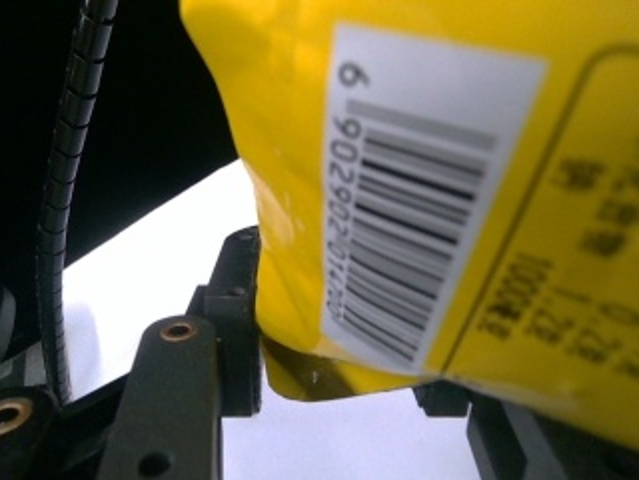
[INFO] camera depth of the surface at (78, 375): 28.7 centimetres
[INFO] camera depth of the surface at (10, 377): 125.8 centimetres
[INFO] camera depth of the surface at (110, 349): 29.3 centimetres
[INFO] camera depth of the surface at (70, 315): 33.2 centimetres
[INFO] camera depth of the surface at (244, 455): 21.5 centimetres
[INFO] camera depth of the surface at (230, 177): 38.6 centimetres
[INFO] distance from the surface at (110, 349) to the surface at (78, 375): 2.7 centimetres
